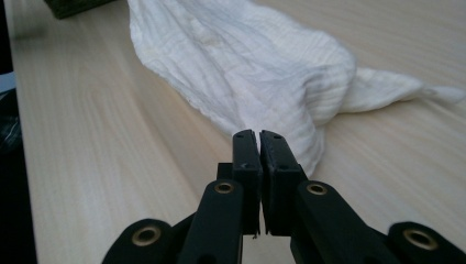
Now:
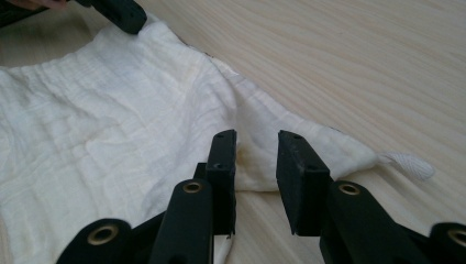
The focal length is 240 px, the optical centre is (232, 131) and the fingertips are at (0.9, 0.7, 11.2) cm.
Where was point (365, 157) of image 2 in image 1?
[414, 85]
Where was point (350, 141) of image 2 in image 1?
[401, 77]
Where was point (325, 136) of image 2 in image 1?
[380, 76]
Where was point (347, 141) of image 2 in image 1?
[399, 77]
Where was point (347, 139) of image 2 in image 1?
[399, 76]
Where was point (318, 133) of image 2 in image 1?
[373, 75]
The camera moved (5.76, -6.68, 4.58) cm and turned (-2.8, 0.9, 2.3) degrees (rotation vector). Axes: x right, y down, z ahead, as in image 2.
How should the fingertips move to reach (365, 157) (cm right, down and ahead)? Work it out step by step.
Match in image 1: (414, 85)
Lens distortion: small
Corrected for the turn = (414, 85) rotated by (2.8, -0.9, -2.3) degrees = (408, 66)
Parallax in y = 66 - 157 = -91 px
Pixels from centre = 66 - 131 = -65 px
Depth = (focal length * move down - pixels from centre * move ahead) / parallax = (240 * (-6.68) - (-65) * 4.58) / (-91) = (-1603.2 - (-297.7)) / (-91) = -1305.5 / (-91) = 14.3 cm
Right of the camera = (x - centre x) * depth / focal length = (365 - 232) * 14.3 / 240 = 7.9 cm
Down from the camera = (y - centre y) * depth / focal length = (157 - 131) * 14.3 / 240 = 1.5 cm
From the fingertips = (right, down, depth) - fingertips = (7.9, 1.5, 14.3) - (0.9, 0.7, 11.2) = (7.0, 0.8, 3.1) cm
Between the fingers? no
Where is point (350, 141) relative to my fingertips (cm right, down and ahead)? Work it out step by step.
Match in image 1: (401, 77)
Lens distortion: small
Corrected for the turn = (401, 77) rotated by (2.8, -0.9, -2.3) degrees = (395, 58)
Parallax in y = 58 - 141 = -83 px
Pixels from centre = 58 - 131 = -73 px
Depth = (focal length * move down - pixels from centre * move ahead) / parallax = (240 * (-6.68) - (-73) * 4.58) / (-83) = (-1603.2 - (-334.34)) / (-83) = -1268.86 / (-83) = 15.3 cm
Right of the camera = (x - centre x) * depth / focal length = (350 - 232) * 15.3 / 240 = 7.5 cm
Down from the camera = (y - centre y) * depth / focal length = (141 - 131) * 15.3 / 240 = 0.6 cm
From the fingertips = (right, down, depth) - fingertips = (7.5, 0.6, 15.3) - (0.9, 0.7, 11.2) = (6.6, -0.1, 4.1) cm
Between the fingers? no
